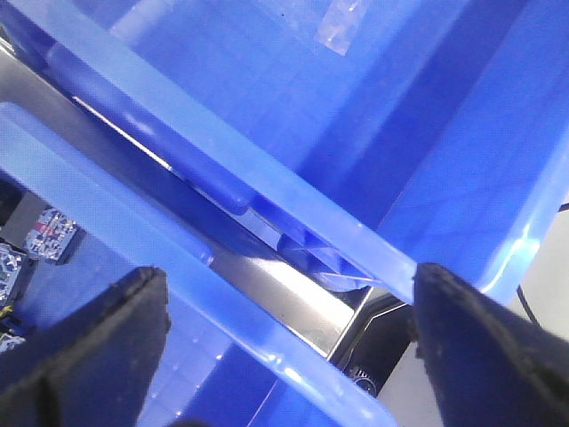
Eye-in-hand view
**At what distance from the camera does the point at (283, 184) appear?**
6.7 in

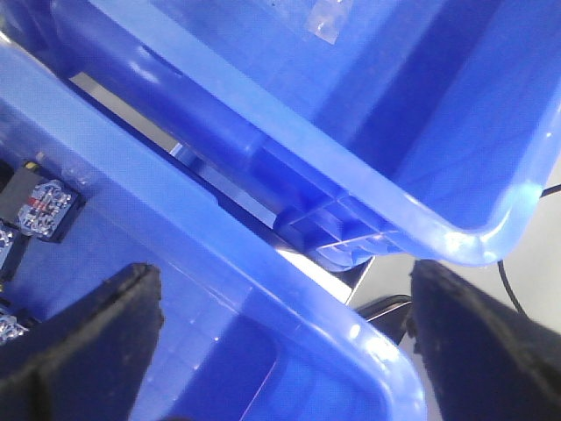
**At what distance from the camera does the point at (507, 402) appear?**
3.0 in

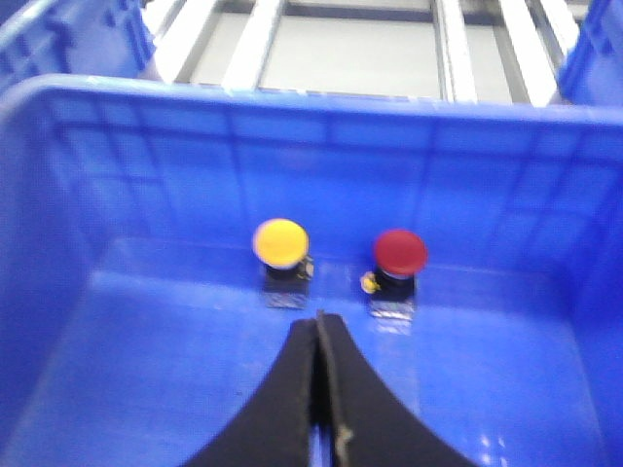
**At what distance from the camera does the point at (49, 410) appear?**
12.7 in

